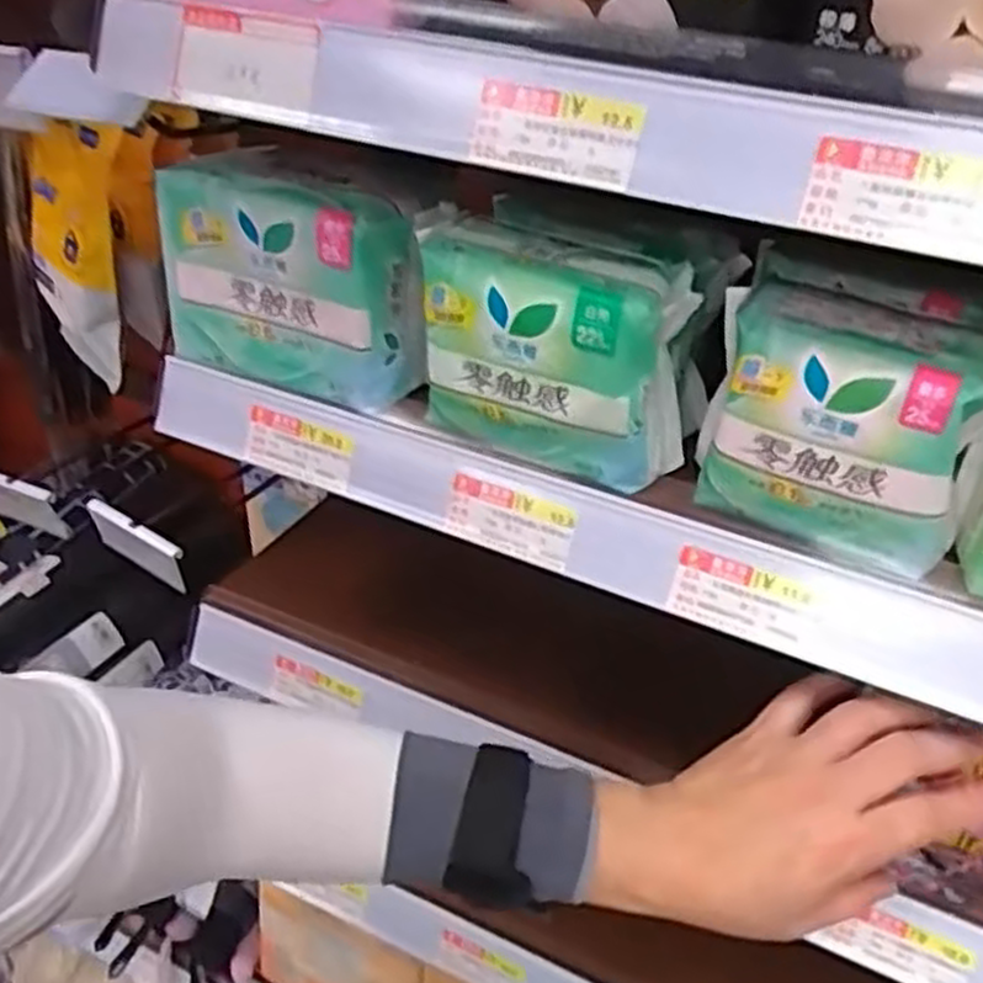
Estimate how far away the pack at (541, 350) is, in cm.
43.2
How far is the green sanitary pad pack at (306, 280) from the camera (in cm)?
49.0
